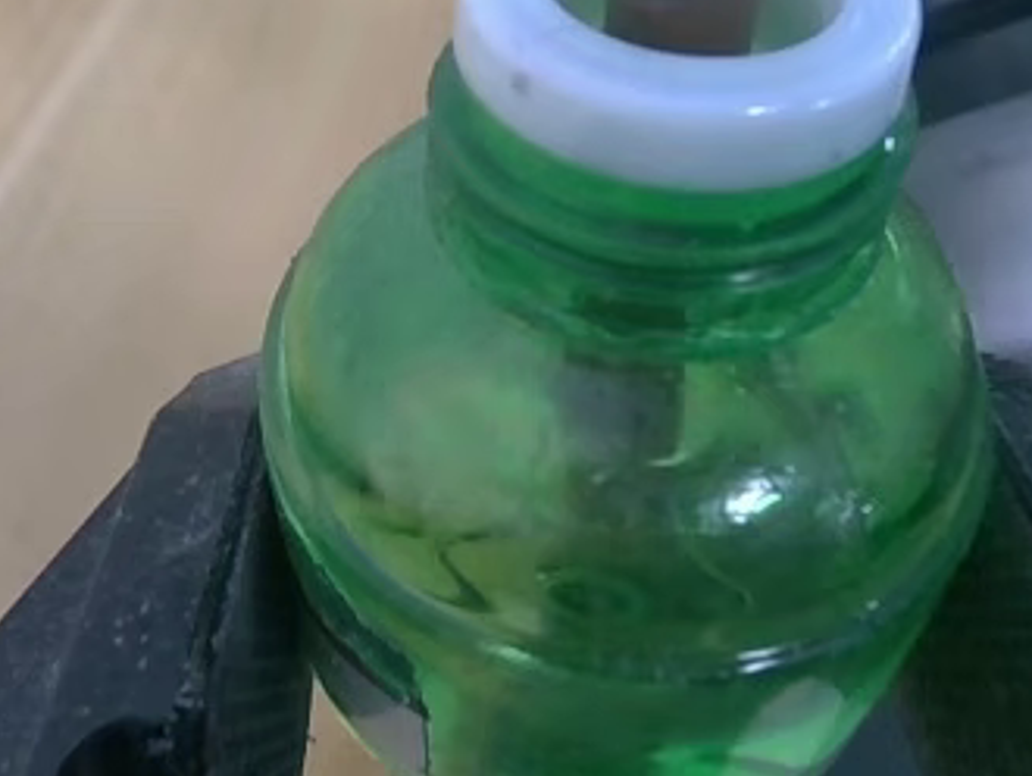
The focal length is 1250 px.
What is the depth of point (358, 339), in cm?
6.7
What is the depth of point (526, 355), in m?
0.063
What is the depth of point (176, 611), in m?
0.063
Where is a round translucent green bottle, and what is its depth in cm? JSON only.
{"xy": [627, 430], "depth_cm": 6.2}
